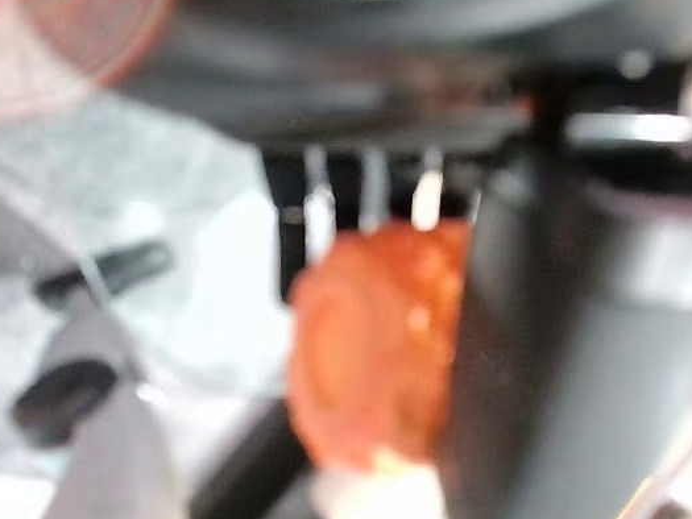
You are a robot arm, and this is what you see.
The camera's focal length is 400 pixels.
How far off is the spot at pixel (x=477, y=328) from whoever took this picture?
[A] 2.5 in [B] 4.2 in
A
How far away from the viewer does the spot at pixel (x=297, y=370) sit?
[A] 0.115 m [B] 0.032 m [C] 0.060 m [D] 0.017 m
A
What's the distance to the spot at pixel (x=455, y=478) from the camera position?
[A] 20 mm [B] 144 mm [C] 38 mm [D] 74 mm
D
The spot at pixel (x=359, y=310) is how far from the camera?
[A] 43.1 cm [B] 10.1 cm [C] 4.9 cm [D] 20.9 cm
B
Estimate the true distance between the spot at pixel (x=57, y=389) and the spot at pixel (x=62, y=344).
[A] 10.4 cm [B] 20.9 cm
A
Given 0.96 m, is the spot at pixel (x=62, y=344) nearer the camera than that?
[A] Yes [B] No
A
